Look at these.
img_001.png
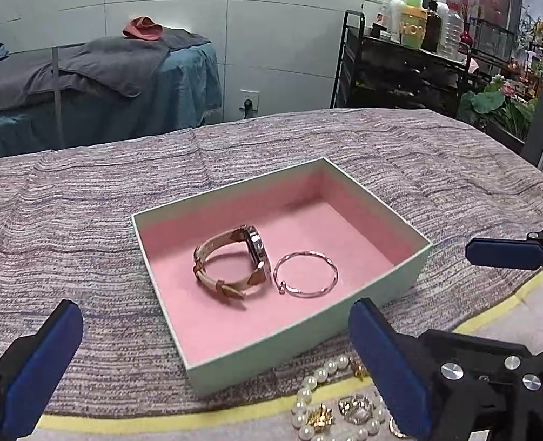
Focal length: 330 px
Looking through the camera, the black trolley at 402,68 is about 821 mm away.
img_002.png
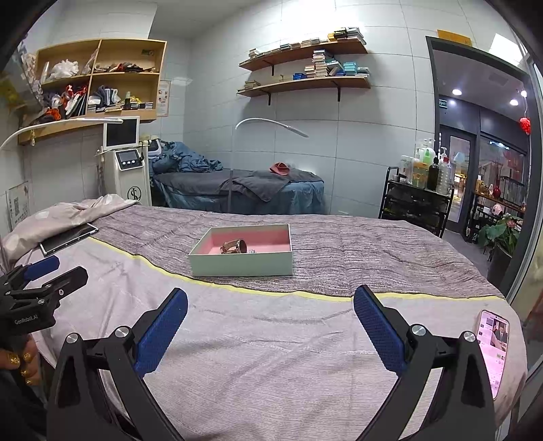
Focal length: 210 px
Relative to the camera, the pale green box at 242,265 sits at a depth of 376 mm.
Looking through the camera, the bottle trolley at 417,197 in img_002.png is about 777 mm away.
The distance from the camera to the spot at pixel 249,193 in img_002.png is 1129 mm.
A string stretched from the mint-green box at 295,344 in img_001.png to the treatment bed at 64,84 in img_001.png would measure 823 mm.
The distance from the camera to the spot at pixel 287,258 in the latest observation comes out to 367 mm.
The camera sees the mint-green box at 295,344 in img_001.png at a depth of 203 mm.
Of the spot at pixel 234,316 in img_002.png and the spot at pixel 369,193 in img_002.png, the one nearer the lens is the spot at pixel 234,316 in img_002.png.
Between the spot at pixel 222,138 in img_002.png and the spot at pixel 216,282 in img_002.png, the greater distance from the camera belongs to the spot at pixel 222,138 in img_002.png.
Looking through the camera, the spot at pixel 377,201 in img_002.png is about 1366 mm away.
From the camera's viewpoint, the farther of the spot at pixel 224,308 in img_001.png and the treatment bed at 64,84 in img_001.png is the treatment bed at 64,84 in img_001.png.
